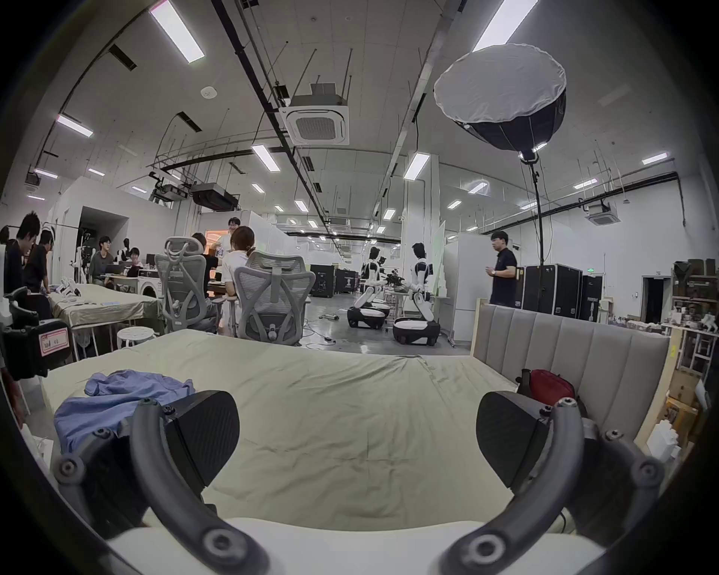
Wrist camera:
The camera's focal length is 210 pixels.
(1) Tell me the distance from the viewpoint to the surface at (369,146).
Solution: 571.0cm
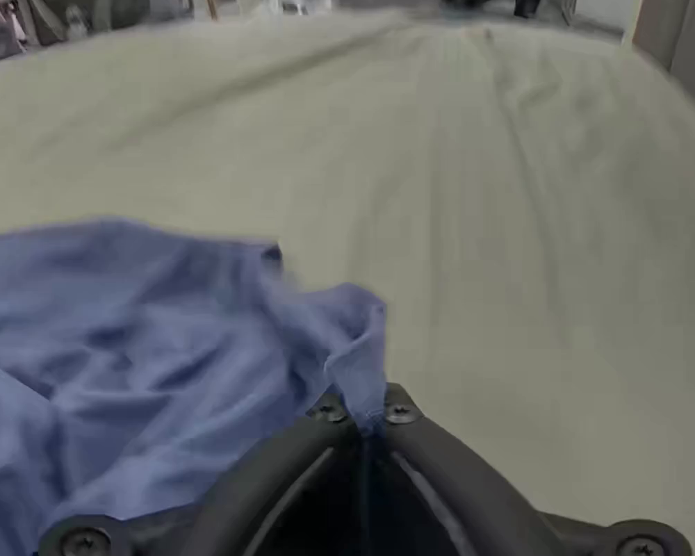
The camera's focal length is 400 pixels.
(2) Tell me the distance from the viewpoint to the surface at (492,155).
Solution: 35.5cm
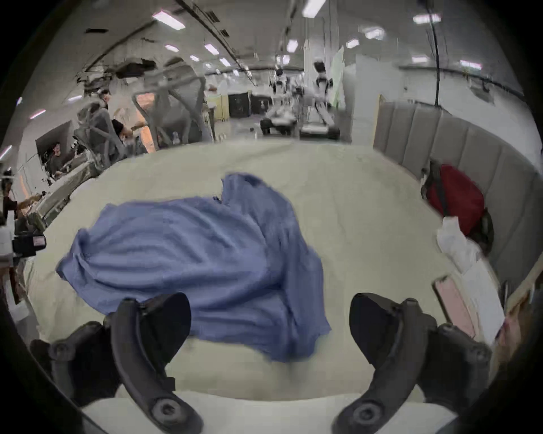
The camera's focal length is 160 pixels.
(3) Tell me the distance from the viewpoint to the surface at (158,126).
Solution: 84.6cm
